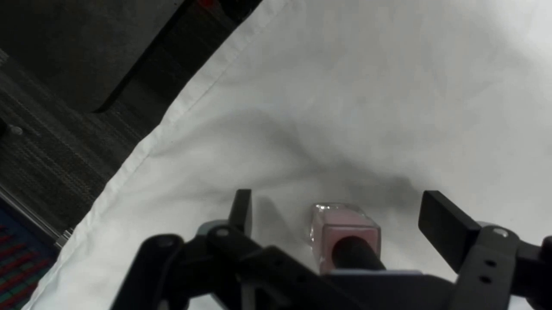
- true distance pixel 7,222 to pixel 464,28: 1.27 m
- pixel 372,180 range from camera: 0.18 m
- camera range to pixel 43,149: 1.07 m
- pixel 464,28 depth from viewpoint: 0.17 m
